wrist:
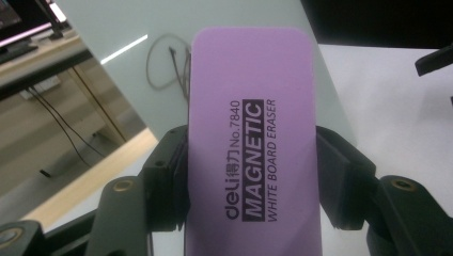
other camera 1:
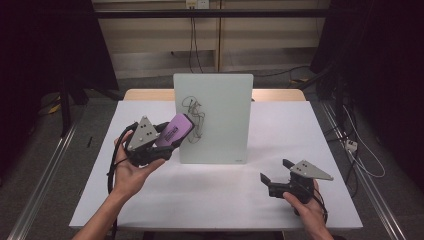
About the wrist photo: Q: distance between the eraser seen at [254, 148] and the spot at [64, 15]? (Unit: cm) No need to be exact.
approx. 14 cm
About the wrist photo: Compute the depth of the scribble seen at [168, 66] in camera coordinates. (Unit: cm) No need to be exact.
approx. 17 cm
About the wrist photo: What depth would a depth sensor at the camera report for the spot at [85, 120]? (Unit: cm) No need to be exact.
approx. 129 cm
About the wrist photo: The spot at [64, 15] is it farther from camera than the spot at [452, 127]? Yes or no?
no
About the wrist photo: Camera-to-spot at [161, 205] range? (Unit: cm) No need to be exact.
approx. 7 cm
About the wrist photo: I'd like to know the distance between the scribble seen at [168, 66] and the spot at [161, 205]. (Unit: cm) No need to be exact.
approx. 12 cm
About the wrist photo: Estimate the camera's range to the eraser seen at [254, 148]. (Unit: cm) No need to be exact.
approx. 9 cm
